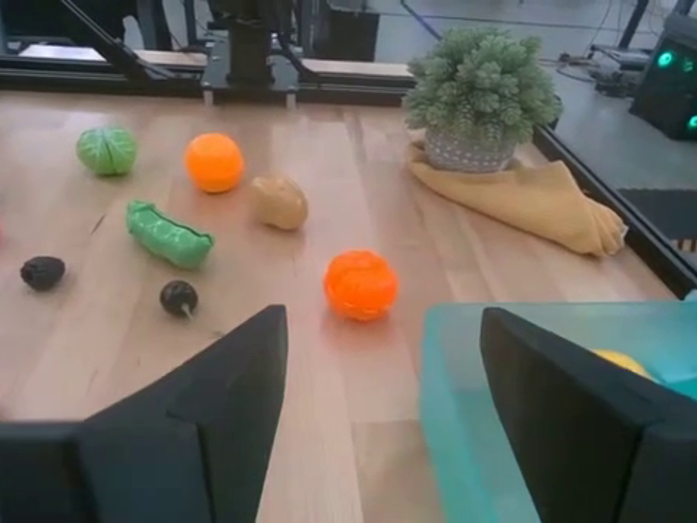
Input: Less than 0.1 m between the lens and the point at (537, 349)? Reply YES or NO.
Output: YES
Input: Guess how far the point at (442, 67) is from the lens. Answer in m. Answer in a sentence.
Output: The depth is 0.437 m.
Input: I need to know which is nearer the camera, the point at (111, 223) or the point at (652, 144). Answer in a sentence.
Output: The closer one is the point at (111, 223).
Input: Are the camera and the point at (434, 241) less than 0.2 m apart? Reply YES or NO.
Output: NO
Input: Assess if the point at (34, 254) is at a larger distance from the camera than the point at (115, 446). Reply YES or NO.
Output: YES
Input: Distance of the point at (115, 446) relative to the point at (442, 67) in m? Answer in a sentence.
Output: My estimate is 0.456 m.
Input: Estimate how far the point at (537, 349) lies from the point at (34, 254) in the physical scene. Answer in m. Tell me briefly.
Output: 0.390 m or so.
